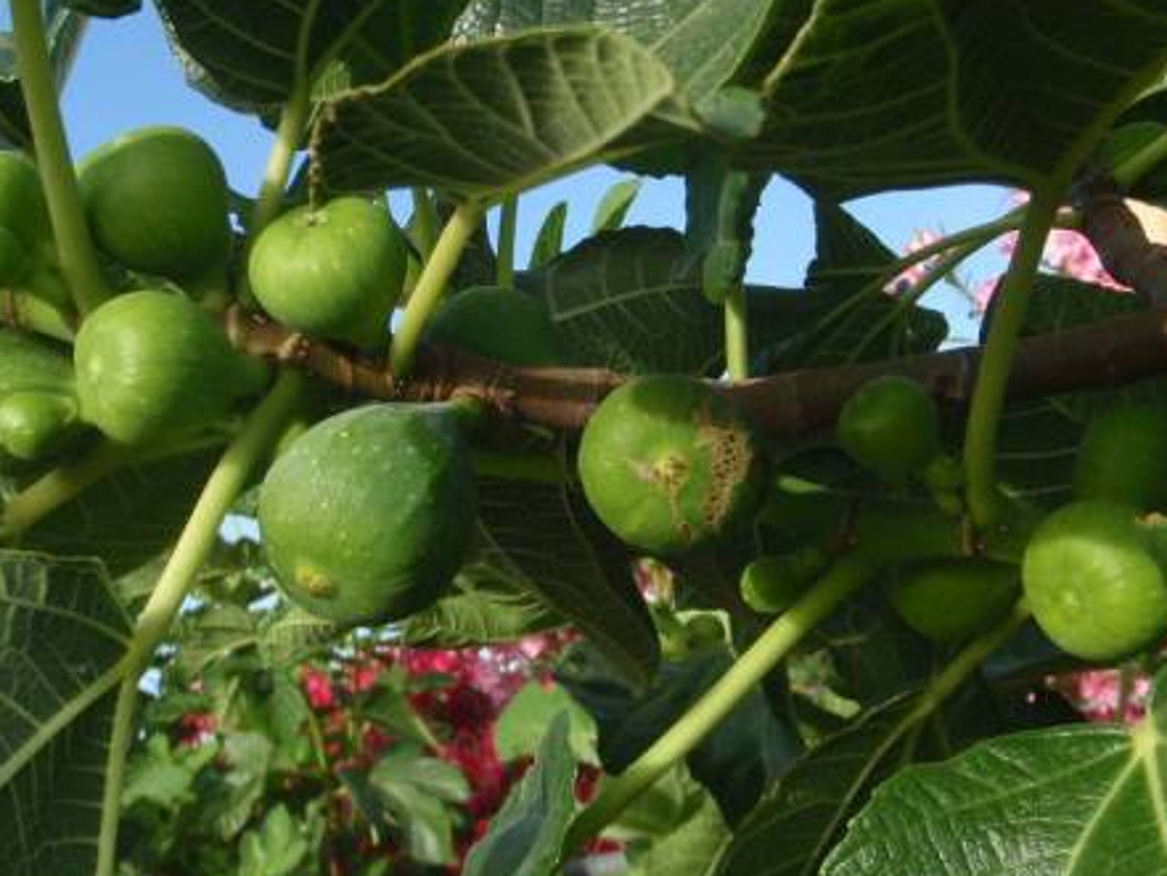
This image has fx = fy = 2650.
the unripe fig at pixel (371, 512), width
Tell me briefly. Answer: Probably around 4.0 cm.
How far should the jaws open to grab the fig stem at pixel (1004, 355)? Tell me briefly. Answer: Close to 0.6 cm.
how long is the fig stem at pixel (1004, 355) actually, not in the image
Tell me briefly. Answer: close to 6.8 cm
